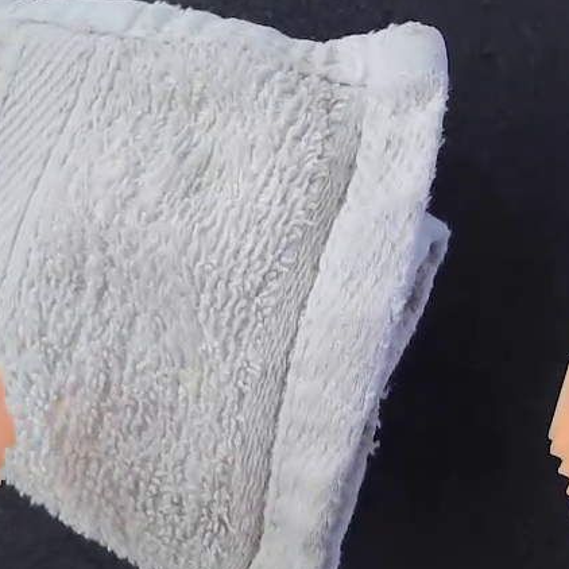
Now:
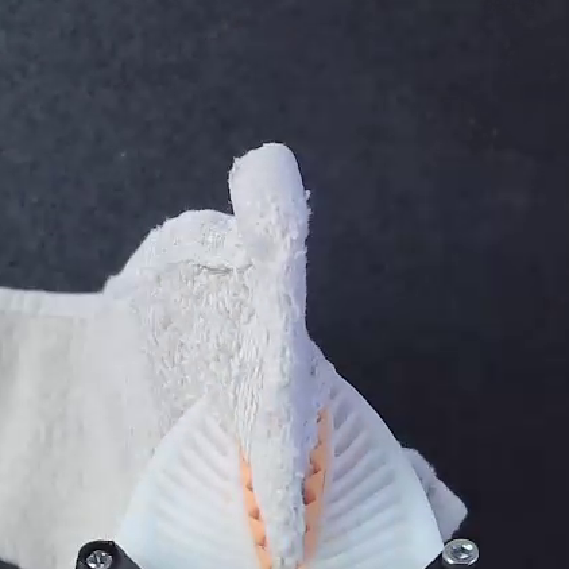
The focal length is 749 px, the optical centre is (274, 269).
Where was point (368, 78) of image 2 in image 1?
out of view
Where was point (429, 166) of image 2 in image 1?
out of view
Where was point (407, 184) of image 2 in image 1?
out of view
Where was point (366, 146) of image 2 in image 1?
out of view
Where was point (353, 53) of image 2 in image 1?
out of view
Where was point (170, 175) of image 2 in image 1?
out of view
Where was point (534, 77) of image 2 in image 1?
out of view
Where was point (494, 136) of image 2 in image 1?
out of view
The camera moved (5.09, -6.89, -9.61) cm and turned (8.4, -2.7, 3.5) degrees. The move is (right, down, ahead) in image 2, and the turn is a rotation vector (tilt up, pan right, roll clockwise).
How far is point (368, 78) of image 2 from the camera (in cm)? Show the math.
In image 1: out of view, so can't triangulate
Depth by eye ≈ 25.3 cm
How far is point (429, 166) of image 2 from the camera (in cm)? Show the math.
In image 1: out of view, so can't triangulate
Depth by eye ≈ 24.2 cm
